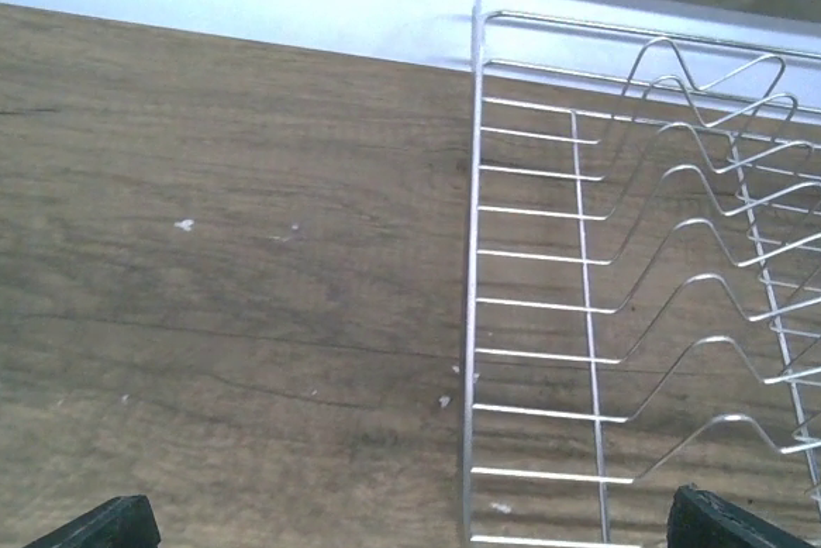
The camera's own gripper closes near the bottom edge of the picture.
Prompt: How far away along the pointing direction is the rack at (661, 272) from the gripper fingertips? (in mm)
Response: 254 mm or so.

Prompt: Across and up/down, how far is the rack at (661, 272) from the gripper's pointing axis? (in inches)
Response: Shift 6.2 in to the right and 1.7 in down.

